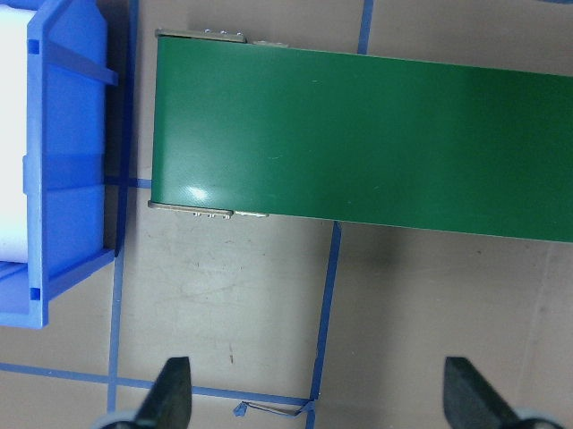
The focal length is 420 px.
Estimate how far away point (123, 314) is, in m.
0.48
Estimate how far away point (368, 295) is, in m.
0.47
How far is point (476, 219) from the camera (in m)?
0.39
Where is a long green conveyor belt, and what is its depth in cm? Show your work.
Position in the image: (267, 130)
Edge pixels: (357, 221), (373, 57)
Size in pixels = sqrt((373 - 357)^2 + (221 - 57)^2) = 165 px
Actual size ≈ 14.8 cm
Depth = focal length * actual size / size in pixels = 420 * 14.8 / 165 = 37.7 cm
